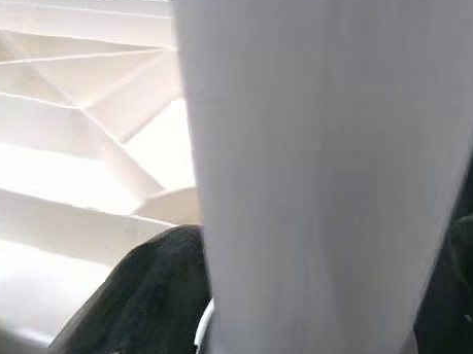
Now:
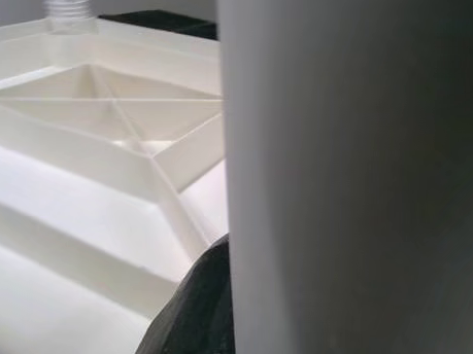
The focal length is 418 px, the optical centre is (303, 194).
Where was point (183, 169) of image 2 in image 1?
[123, 120]
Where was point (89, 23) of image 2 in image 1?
out of view
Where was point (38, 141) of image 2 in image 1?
out of view
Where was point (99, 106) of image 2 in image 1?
[17, 67]
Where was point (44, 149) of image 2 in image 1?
out of view
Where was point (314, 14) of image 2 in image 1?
out of view
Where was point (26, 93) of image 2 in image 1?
out of view
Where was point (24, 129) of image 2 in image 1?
out of view
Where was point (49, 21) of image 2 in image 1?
out of view
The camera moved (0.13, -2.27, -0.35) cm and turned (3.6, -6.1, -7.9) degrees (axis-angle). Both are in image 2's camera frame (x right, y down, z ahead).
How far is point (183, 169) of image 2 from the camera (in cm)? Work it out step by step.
In image 1: (123, 120)
Lens distortion: small
With the camera's turn undone = (123, 120) rotated by (-3.6, 6.1, 7.9) degrees = (184, 129)
Parallax in y = 129 - 169 = -40 px
Pixels from centre = 129 - 194 = -65 px
Depth = (focal length * move down - pixels from centre * move ahead) / parallax = (418 * (-2.27) - (-65) * (-0.35)) / (-40) = (-948.86 - 22.75) / (-40) = -971.61 / (-40) = 24.3 cm
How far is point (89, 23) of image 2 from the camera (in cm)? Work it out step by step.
In image 1: out of view, so can't triangulate
Depth ≈ 39.9 cm
